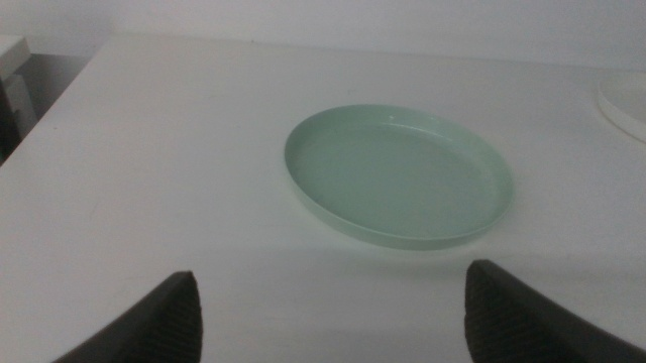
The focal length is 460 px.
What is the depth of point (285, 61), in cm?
56.6
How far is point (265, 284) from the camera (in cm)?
28.1
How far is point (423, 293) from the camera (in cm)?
28.5
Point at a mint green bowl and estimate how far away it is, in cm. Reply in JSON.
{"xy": [400, 177], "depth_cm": 37.8}
